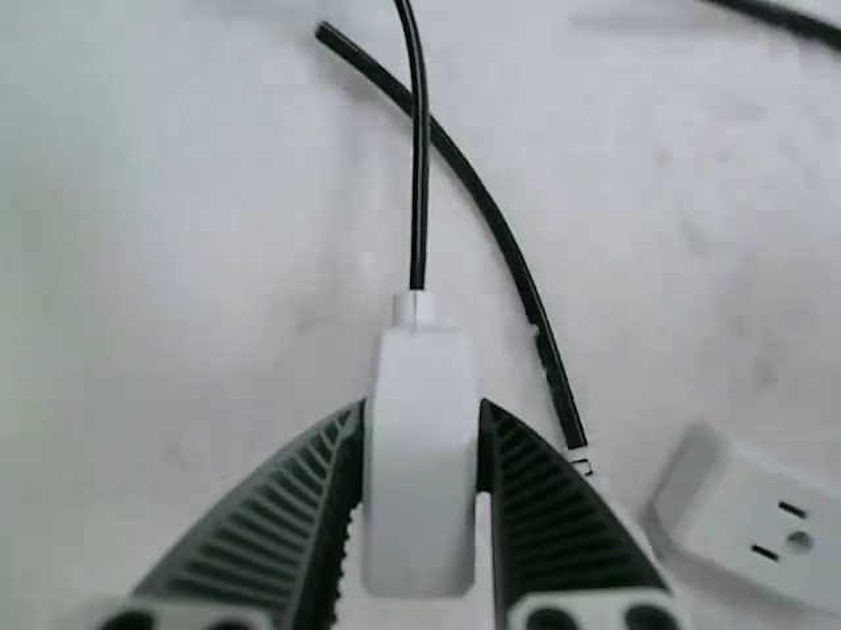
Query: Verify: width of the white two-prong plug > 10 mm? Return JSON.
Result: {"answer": true}
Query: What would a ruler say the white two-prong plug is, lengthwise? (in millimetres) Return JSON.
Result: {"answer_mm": 57}
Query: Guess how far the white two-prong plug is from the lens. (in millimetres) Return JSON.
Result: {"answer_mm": 110}
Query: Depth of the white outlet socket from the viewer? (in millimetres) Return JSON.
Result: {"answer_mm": 135}
